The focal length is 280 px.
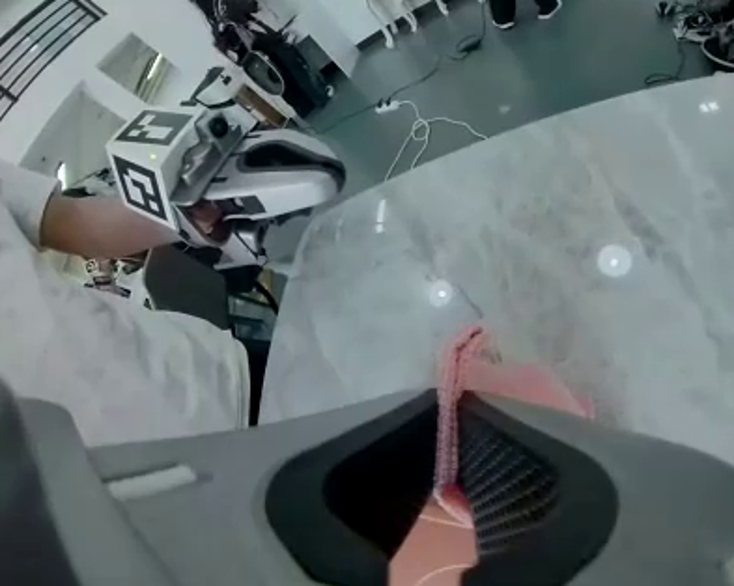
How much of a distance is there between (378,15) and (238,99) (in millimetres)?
1798

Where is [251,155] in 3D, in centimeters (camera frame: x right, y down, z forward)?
(-10.4, -11.2, 22.9)

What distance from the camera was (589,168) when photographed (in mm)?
144

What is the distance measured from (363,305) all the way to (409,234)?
76 millimetres

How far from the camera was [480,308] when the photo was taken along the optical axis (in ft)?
0.593

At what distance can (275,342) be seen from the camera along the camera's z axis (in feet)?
1.140

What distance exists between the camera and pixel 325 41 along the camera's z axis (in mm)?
2240

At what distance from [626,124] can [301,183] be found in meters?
0.251

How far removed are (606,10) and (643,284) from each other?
2.066 m

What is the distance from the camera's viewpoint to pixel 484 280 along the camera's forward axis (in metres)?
0.184

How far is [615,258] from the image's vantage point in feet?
0.406

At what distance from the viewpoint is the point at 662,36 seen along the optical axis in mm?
512

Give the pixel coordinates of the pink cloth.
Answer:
(488, 385)

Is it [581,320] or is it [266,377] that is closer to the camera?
[581,320]

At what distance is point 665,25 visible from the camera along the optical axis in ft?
1.599

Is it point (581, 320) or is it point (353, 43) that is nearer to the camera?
point (581, 320)

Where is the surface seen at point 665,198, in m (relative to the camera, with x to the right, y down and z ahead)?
(0.179, -0.054, 0.104)
